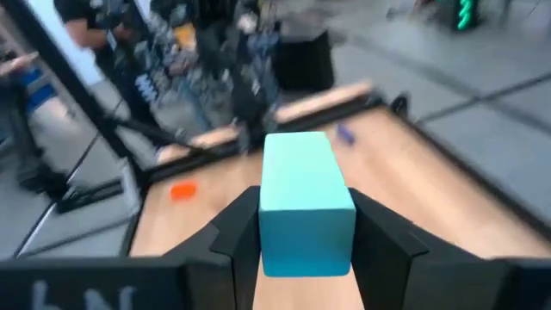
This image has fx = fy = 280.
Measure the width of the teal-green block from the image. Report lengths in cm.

2.9 cm

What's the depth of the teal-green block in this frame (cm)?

8.4 cm

